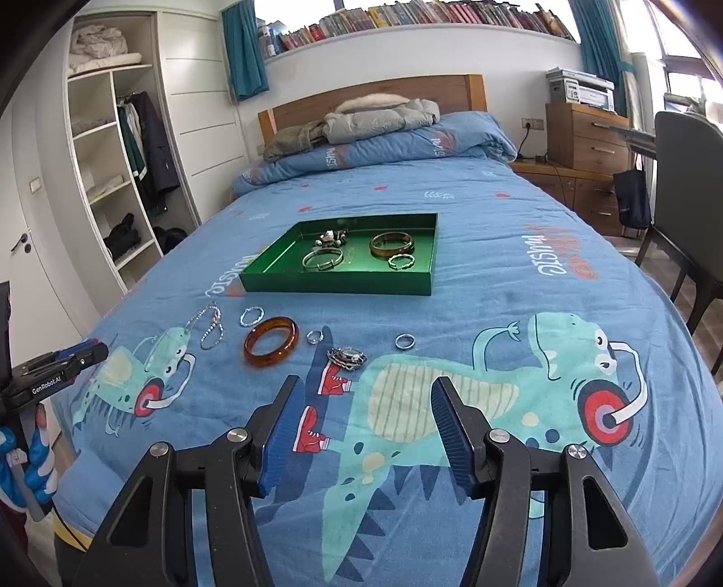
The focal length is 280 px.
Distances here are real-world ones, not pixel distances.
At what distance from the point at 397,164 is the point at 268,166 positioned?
0.734m

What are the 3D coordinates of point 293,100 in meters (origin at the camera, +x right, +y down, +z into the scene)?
(-0.534, -1.484, 1.531)

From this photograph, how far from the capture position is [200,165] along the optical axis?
1379 mm

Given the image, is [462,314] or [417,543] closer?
[417,543]

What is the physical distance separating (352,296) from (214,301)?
0.838 ft

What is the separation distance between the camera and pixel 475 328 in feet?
0.938

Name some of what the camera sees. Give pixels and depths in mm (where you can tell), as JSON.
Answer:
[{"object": "green tray", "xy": [334, 285], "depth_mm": 377}, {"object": "amber bangle", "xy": [270, 346]}, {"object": "silver bead necklace", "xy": [208, 325]}, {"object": "twisted silver bangle", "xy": [251, 314]}, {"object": "watch", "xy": [346, 356], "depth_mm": 283}]

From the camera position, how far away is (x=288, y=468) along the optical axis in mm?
202

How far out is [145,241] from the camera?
1171 millimetres

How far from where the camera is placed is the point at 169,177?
3.903 feet

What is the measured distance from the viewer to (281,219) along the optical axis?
74.5 cm

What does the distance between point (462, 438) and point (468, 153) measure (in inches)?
57.29

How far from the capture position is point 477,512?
0.150m

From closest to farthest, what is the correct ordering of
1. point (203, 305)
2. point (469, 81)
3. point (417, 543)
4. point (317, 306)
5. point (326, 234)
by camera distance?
point (417, 543)
point (317, 306)
point (203, 305)
point (326, 234)
point (469, 81)

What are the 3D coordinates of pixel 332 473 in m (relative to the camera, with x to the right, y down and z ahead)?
(-0.029, 0.133, 0.196)

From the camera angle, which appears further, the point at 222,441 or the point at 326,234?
the point at 326,234

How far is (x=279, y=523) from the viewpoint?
0.164m

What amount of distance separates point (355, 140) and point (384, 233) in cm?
105.3
